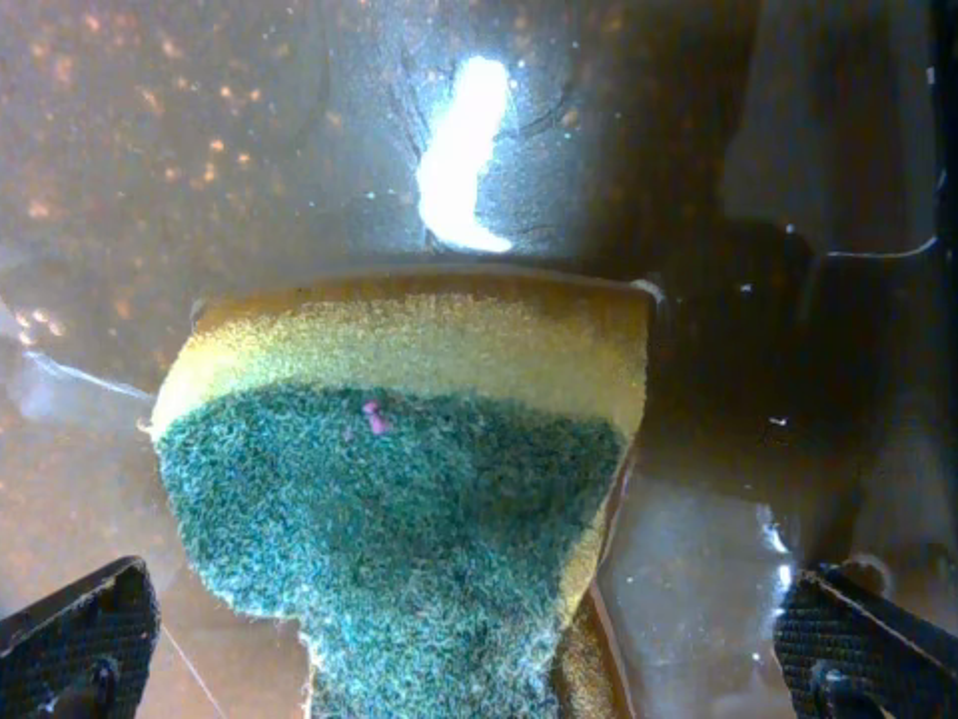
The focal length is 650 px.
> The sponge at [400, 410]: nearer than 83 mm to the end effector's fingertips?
yes
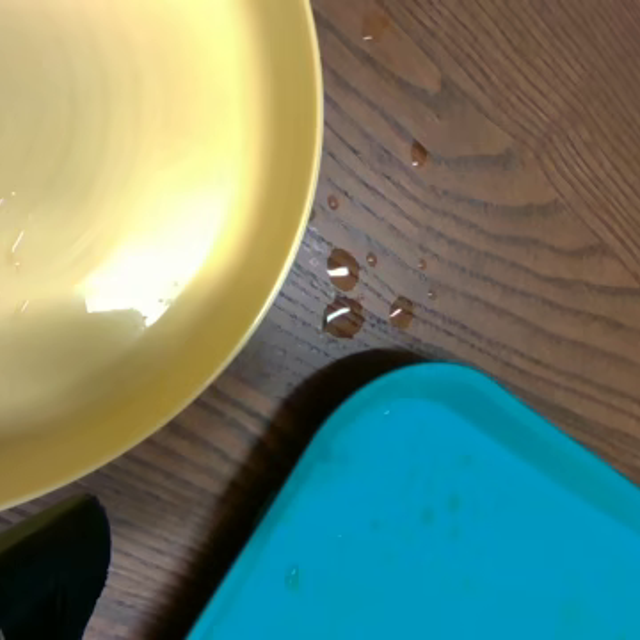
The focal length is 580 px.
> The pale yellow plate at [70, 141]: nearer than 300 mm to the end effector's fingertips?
yes
